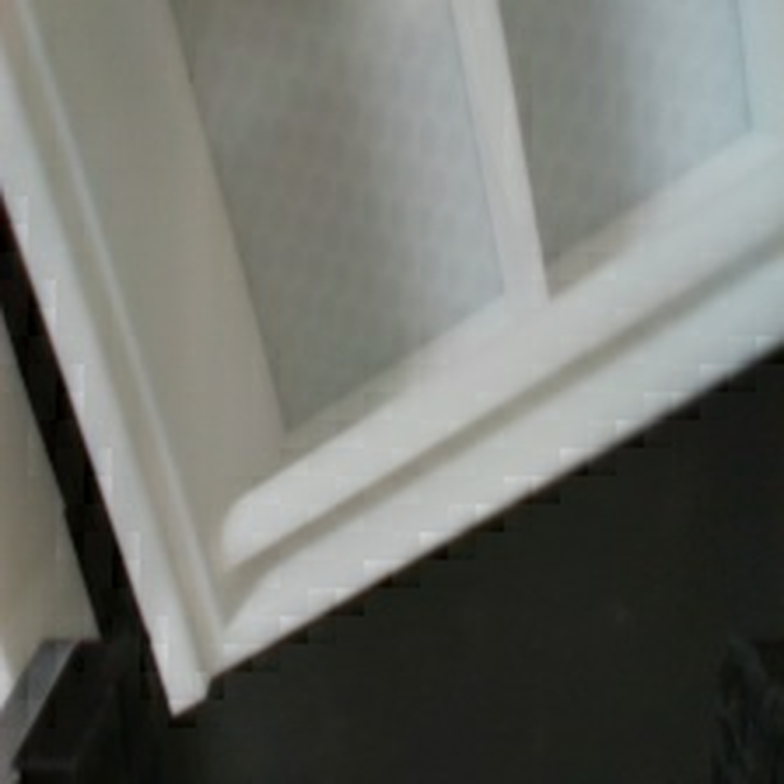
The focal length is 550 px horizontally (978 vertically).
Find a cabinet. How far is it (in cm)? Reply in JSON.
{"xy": [386, 211], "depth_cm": 13.9}
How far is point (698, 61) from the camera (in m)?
0.13
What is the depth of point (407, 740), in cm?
16.7
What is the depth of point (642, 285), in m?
0.09
